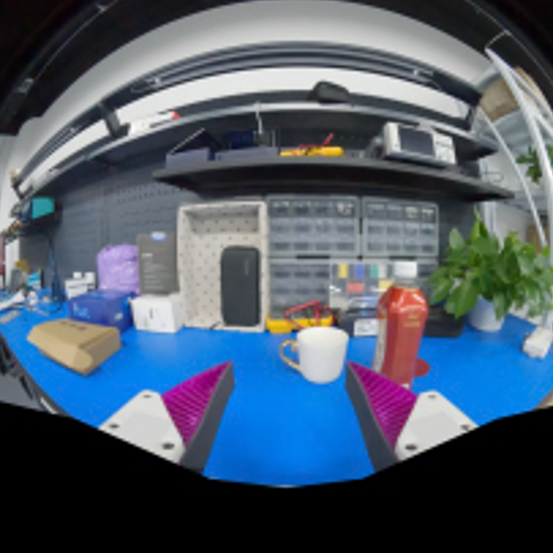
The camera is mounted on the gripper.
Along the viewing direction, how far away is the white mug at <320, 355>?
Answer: 37 centimetres
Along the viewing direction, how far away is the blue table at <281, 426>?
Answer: 28 centimetres
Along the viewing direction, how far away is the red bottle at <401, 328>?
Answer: 25 centimetres
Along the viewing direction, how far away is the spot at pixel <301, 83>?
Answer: 73 centimetres
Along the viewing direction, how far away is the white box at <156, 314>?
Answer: 62 centimetres
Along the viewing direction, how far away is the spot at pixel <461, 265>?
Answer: 52 centimetres
